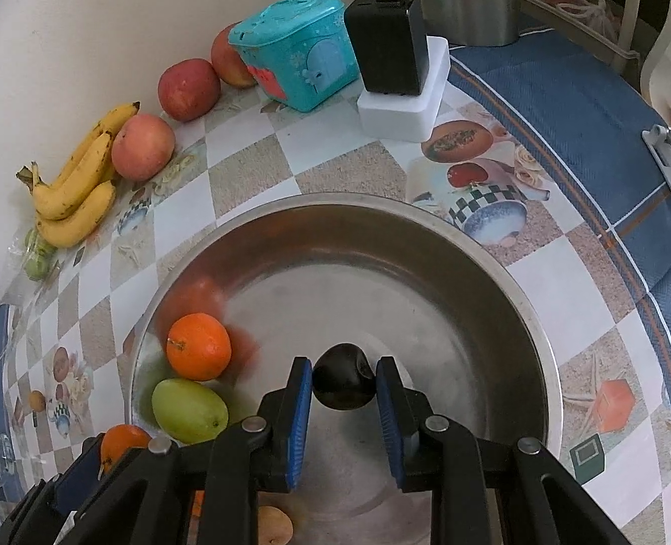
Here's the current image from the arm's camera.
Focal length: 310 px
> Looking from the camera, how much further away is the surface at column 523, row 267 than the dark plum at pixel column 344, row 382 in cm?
3.3 cm
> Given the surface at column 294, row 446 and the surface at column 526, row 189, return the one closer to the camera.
the surface at column 294, row 446
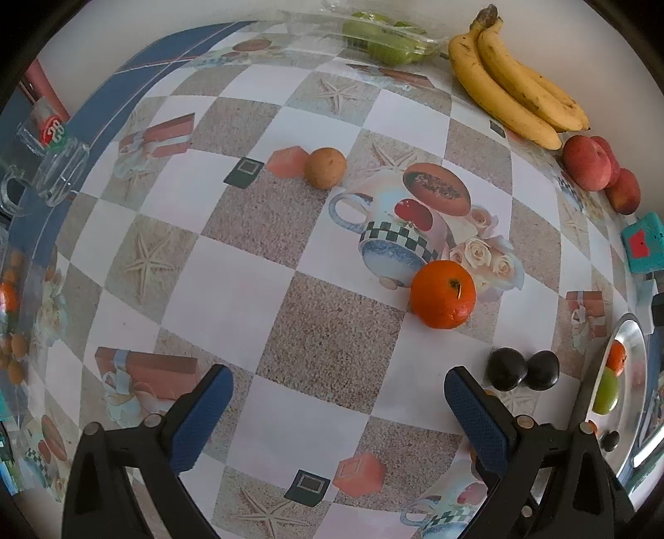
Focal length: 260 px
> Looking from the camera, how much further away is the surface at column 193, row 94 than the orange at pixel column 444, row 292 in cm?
4.3 cm
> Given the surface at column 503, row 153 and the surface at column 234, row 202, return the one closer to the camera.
the surface at column 234, row 202
